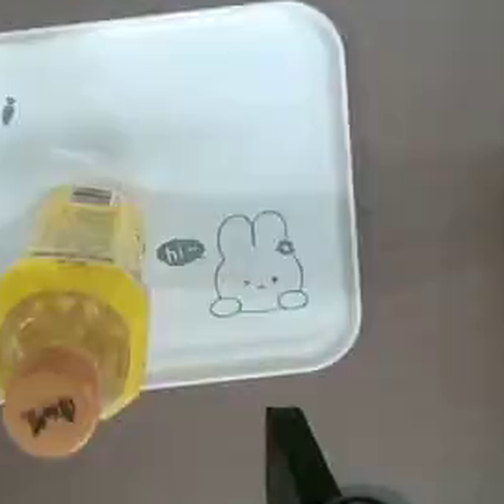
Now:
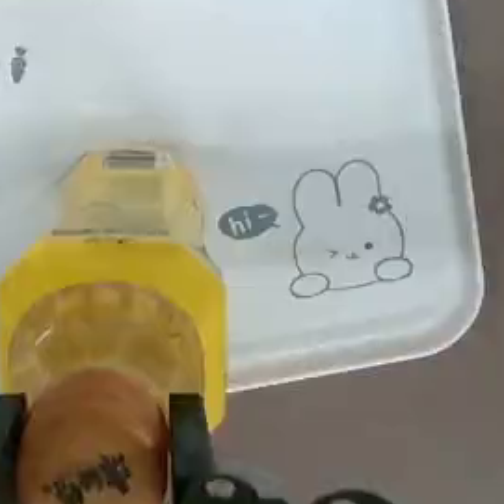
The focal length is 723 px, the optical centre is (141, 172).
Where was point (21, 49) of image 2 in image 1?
[11, 99]
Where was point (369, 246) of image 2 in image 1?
[274, 279]
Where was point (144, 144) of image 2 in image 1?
[102, 184]
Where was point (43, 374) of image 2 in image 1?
[20, 351]
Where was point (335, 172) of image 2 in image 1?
[252, 218]
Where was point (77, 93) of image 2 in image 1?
[52, 139]
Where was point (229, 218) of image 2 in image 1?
[166, 248]
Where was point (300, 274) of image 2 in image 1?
[219, 297]
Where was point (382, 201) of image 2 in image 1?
[287, 245]
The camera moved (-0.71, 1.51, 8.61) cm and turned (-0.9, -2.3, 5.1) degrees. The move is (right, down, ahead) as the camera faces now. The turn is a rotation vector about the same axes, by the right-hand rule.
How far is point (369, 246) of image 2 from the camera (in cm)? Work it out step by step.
Same point in image 1: (274, 279)
Lens distortion: small
With the camera's turn undone = (274, 279) rotated by (0.9, 2.3, -5.1) degrees = (312, 255)
Disparity in x = 312 - 369 = -57 px
Pixels from centre = 312 - 141 = 171 px
Depth = (focal length × move right - pixels from centre × move ahead) / disparity = (723 × (-0.71) - 171 × 8.61) / (-57) = (-513.33 - 1472.31) / (-57) = -1985.64 / (-57) = 34.8 cm
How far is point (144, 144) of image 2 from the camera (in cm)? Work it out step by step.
Same point in image 1: (102, 184)
Lens distortion: small
With the camera's turn undone = (102, 184) rotated by (0.9, 2.3, -5.1) degrees = (132, 175)
Disparity in y = 175 - 144 = 31 px
Pixels from centre = 175 - 172 = 3 px
Depth = (focal length × move down - pixels from centre × move ahead) / disparity = (723 × 1.51 - 3 × 8.61) / 31 = (1091.73 - 25.83) / 31 = 1065.9 / 31 = 34.4 cm
